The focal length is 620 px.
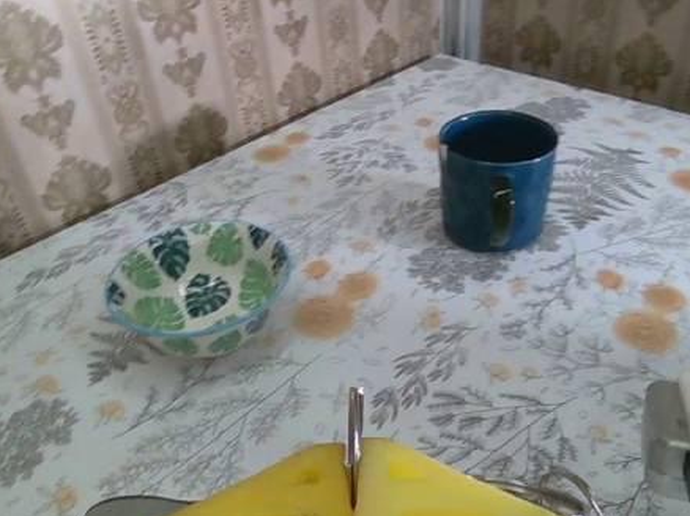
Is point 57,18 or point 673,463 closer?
point 673,463

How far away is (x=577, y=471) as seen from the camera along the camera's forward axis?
0.33 meters

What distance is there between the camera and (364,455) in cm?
8.5

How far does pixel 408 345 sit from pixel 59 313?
0.883ft

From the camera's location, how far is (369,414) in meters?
0.37

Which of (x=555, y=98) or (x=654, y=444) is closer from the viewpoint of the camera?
(x=654, y=444)

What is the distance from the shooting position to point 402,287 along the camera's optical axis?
0.47m

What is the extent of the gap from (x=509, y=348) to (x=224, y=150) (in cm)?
40.8

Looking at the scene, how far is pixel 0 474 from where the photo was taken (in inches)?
14.13

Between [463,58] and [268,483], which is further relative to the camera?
[463,58]

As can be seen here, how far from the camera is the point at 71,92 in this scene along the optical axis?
1.770 ft

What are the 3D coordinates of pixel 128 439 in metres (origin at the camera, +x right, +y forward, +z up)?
(-0.131, 0.371, -0.110)

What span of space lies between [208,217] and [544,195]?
0.964ft

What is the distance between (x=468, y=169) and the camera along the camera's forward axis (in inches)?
17.43

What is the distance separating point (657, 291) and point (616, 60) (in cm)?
41.6

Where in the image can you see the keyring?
(355, 422)

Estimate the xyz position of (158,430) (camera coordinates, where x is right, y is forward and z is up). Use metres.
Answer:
(-0.114, 0.376, -0.106)

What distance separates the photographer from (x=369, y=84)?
2.645 ft
